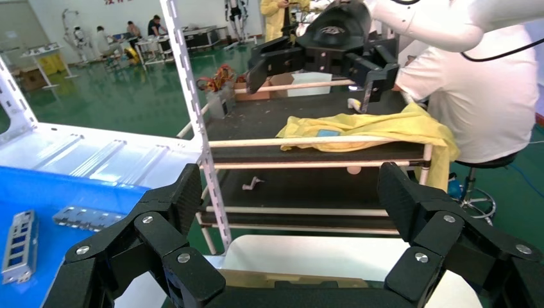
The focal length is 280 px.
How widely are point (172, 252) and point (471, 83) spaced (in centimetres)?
127.6

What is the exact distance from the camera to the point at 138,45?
5491mm

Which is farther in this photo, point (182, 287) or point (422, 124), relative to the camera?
point (422, 124)

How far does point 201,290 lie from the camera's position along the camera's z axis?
7.4 cm

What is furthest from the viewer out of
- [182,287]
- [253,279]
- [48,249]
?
[253,279]

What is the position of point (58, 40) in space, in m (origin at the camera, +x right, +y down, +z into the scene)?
(-4.390, -2.396, 5.672)

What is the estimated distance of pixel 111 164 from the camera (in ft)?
2.039

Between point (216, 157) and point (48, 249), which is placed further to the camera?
point (216, 157)

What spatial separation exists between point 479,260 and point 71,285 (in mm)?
130

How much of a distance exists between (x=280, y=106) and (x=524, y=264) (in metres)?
1.594

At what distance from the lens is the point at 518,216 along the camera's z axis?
5.585 feet

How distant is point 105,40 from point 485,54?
6.659 meters

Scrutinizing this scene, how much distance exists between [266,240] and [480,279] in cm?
72.6

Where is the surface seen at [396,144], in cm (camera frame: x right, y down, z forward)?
(49.7, -5.4, 112.0)

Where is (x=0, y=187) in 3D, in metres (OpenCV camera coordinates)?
(-0.480, 0.052, 0.488)

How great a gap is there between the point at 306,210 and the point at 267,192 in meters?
0.282

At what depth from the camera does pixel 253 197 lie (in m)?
1.473

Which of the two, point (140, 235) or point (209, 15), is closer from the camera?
point (140, 235)

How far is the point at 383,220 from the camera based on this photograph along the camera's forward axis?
127.4 centimetres

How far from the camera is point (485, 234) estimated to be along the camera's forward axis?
0.098m

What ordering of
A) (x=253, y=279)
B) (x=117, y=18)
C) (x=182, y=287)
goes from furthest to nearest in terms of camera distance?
(x=117, y=18), (x=253, y=279), (x=182, y=287)

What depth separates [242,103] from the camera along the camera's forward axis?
176.2 cm

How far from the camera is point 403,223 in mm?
130
